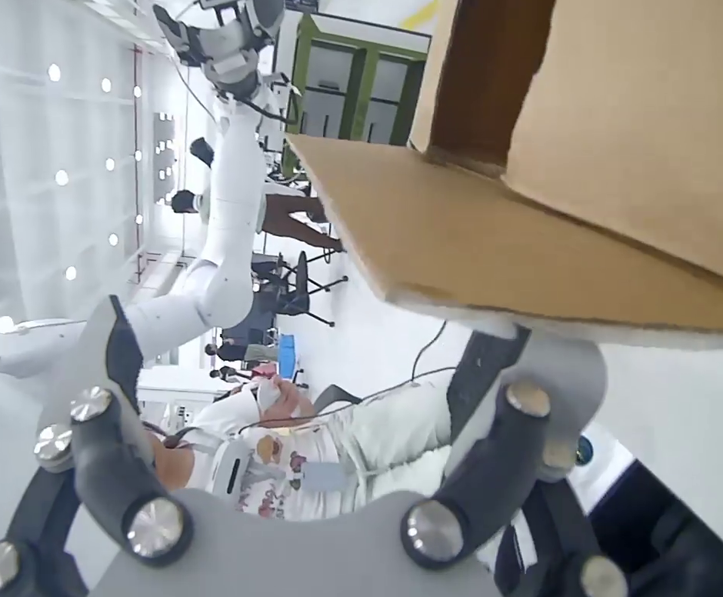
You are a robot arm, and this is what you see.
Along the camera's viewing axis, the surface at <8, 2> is 11.5 ft out.
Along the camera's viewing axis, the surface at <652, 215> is 0.4 ft out.
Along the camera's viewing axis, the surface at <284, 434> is 3.2 ft out.
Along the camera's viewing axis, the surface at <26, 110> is 13.1 ft out.
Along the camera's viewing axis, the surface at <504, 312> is 0.3 ft out.
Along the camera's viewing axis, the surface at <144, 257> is 20.7 ft out.
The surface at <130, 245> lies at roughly 20.6 ft from the camera.
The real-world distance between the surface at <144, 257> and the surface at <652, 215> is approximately 24.6 ft.
